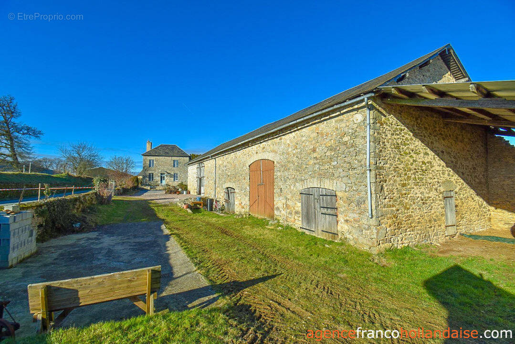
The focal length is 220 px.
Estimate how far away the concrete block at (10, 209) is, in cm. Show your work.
Opposite edges: (3, 208), (20, 208)
Real size ≈ 38.8 cm
Size in pixels = 20 - 3 = 17 px
Distance from the camera = focal length * real size / size in pixels = 220 * 38.8 / 17 = 502.1 cm
